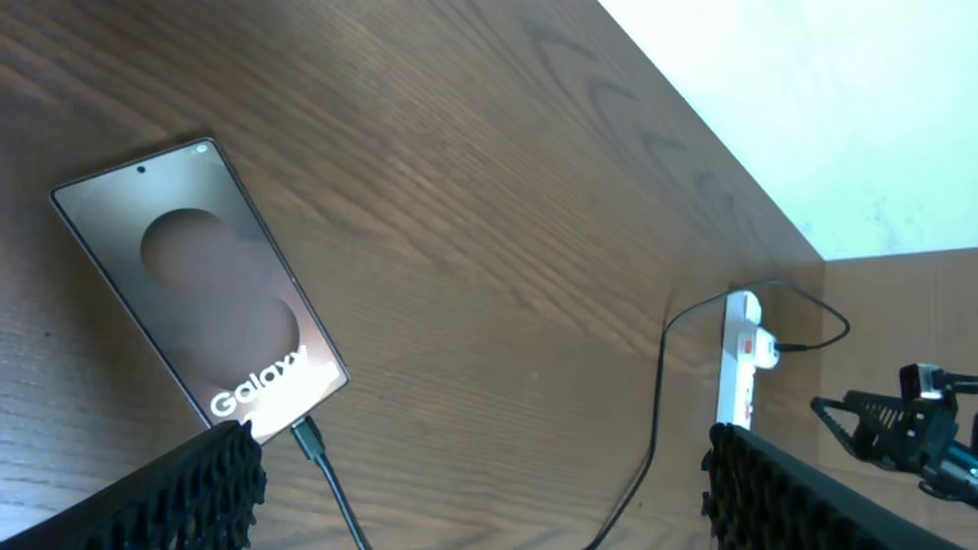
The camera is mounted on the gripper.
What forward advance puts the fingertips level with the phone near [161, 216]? 16.4 cm or so.
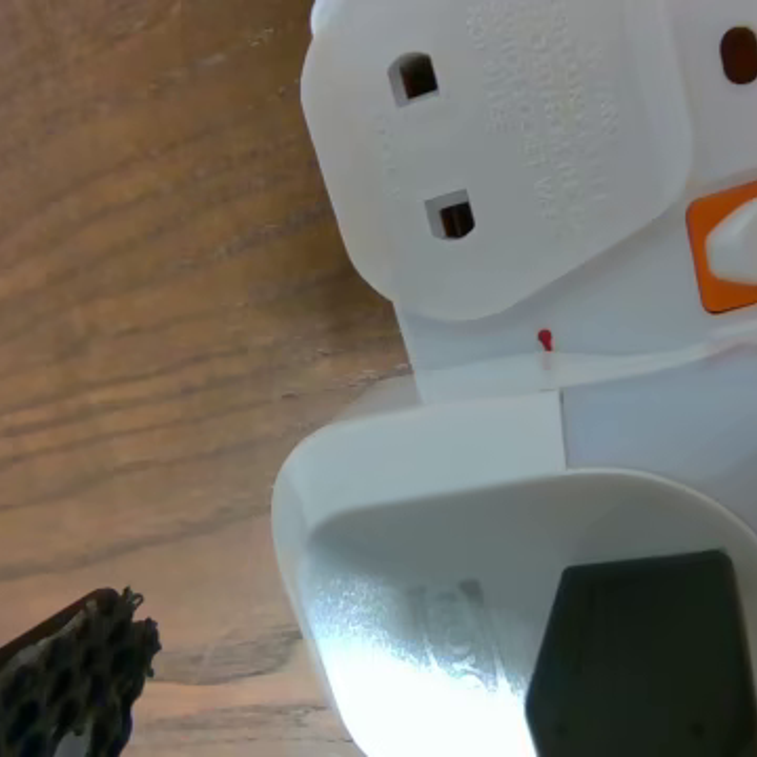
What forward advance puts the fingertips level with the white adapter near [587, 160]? 1.8 cm or so.
